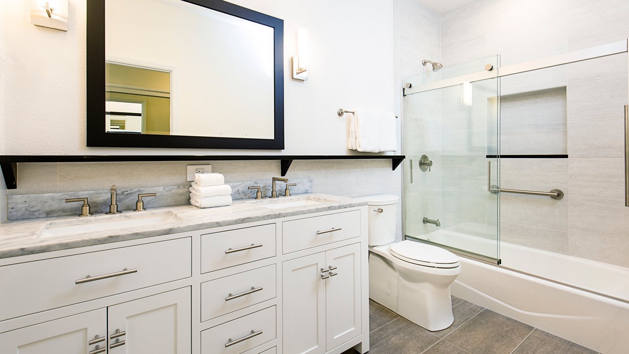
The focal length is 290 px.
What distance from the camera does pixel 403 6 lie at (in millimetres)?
2682

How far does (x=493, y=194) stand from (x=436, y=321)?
0.99 m

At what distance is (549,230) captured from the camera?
93.7 inches

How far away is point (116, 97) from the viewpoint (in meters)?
1.35

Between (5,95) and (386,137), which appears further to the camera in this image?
(386,137)

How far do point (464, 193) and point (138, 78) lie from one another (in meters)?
2.29

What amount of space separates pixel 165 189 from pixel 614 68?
118 inches

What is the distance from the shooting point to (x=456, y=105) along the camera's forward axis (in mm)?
2295

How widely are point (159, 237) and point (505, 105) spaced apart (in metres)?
2.95

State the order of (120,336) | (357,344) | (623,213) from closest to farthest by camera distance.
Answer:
(120,336) → (357,344) → (623,213)

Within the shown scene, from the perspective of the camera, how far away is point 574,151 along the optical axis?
223cm

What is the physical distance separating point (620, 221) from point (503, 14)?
75.8 inches

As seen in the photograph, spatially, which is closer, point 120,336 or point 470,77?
point 120,336

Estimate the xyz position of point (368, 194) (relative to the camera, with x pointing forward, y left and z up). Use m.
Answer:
(2.39, -0.44, -0.14)

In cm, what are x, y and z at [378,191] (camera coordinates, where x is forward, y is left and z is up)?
(247, -54, -13)

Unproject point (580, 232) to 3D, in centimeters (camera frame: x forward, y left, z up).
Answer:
(221, -201, -42)

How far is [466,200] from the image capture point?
7.50ft

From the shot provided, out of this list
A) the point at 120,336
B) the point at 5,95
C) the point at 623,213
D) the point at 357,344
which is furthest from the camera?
the point at 623,213

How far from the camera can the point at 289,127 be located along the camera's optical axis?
6.30ft

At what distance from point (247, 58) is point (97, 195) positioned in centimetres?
107

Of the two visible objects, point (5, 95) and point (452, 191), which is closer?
point (5, 95)

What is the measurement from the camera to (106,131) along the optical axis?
4.39 ft

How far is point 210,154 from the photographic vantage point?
1.63 m
